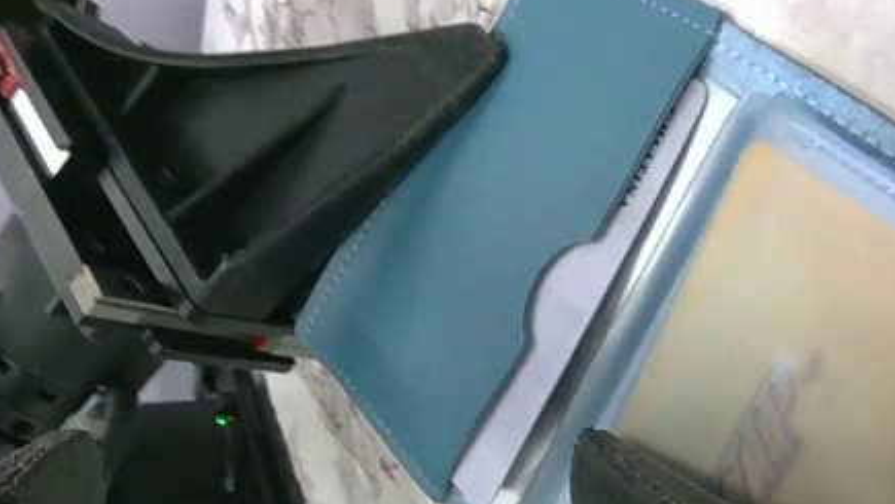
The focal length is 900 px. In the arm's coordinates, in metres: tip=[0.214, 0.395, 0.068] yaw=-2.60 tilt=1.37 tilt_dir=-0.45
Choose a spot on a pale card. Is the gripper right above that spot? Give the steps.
Pale card: at (577, 317)
Where the gripper would land: (539, 442)
Offset right in the image ≈ 0.008 m
Offset up in the image ≈ 0.022 m
Image right, in the arm's axes = (cos(yaw), sin(yaw)) = (cos(-2.60), sin(-2.60)) = (-0.857, -0.516)
Image up, in the arm's axes = (-sin(yaw), cos(yaw)) = (0.516, -0.857)
Move = offset right * image right + offset up * image up = 0.008 * (-0.857, -0.516) + 0.022 * (0.516, -0.857) = (0.004, -0.023) m
Target = tip + move = (0.214, 0.395) + (0.004, -0.023) = (0.218, 0.372) m
Length of the move = sqrt(0.004^2 + (-0.023)^2) = 0.023 m
Lined up (within 0.02 m)? 0.023 >= 0.02, so no
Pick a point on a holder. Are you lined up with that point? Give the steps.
Holder: at (517, 225)
Where the gripper would land: (539, 442)
Offset right in the image ≈ -0.006 m
Offset up in the image ≈ 0.041 m
Image right, in the arm's axes = (cos(yaw), sin(yaw)) = (cos(-2.60), sin(-2.60)) = (-0.857, -0.516)
Image up, in the arm's axes = (-sin(yaw), cos(yaw)) = (0.516, -0.857)
Move = offset right * image right + offset up * image up = -0.006 * (-0.857, -0.516) + 0.041 * (0.516, -0.857) = (0.026, -0.032) m
Target = tip + move = (0.214, 0.395) + (0.026, -0.032) = (0.240, 0.363) m
Length of the move = sqrt(0.026^2 + (-0.032)^2) = 0.041 m
Lined up (within 0.02 m)? 0.041 >= 0.02, so no
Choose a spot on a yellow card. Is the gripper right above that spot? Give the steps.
Yellow card: at (854, 381)
Where the gripper would land: (539, 442)
Offset right in the image ≈ 0.062 m
Offset up in the image ≈ 0.008 m
Image right, in the arm's axes = (cos(yaw), sin(yaw)) = (cos(-2.60), sin(-2.60)) = (-0.857, -0.516)
Image up, in the arm's axes = (-sin(yaw), cos(yaw)) = (0.516, -0.857)
Move = offset right * image right + offset up * image up = 0.062 * (-0.857, -0.516) + 0.008 * (0.516, -0.857) = (-0.049, -0.039) m
Target = tip + move = (0.214, 0.395) + (-0.049, -0.039) = (0.165, 0.356) m
Length of the move = sqrt((-0.049)^2 + (-0.039)^2) = 0.063 m
Lined up (within 0.02 m)? 0.063 >= 0.02, so no
